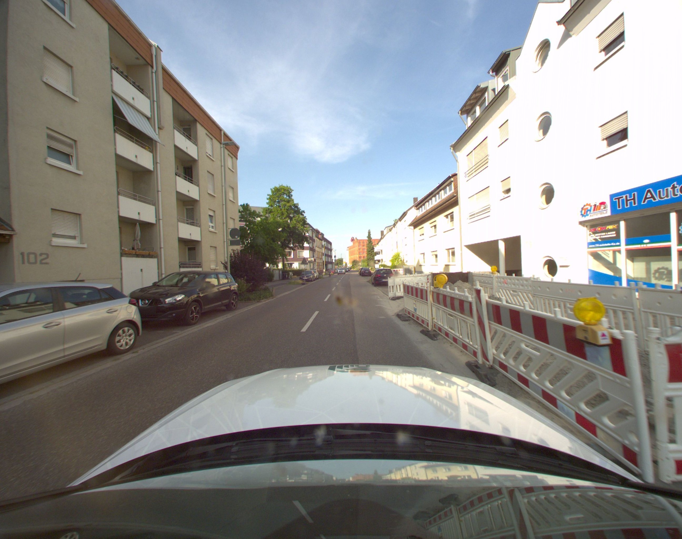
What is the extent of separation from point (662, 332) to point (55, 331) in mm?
6932

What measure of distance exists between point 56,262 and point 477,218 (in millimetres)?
19456

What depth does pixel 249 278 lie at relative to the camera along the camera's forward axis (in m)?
14.1

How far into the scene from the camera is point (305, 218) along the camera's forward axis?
163ft

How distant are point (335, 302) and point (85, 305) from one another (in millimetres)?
8095

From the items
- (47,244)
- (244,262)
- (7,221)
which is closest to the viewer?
(7,221)

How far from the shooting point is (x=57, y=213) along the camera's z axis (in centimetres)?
911

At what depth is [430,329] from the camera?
586 centimetres

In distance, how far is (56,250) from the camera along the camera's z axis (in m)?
8.88

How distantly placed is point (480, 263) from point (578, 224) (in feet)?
30.0

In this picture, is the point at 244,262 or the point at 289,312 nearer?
the point at 289,312

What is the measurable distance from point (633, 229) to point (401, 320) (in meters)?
8.70

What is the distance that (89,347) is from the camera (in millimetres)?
4395

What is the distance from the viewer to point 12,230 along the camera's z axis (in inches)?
306

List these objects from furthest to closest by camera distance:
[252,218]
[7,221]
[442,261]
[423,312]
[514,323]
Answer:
[252,218]
[442,261]
[7,221]
[423,312]
[514,323]

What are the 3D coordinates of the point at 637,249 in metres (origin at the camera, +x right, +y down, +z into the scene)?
(9.88, -0.61, 8.63)

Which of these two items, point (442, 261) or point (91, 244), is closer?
point (91, 244)

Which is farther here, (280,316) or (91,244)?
(91,244)

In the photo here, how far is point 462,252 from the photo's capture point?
57.5 feet

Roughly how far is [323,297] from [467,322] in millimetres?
10196

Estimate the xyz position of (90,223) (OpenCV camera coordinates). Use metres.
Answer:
(-10.13, -1.76, 10.14)

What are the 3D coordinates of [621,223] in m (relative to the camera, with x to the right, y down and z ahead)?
(8.00, -1.29, 7.42)

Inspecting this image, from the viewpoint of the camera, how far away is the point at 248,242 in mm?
36988
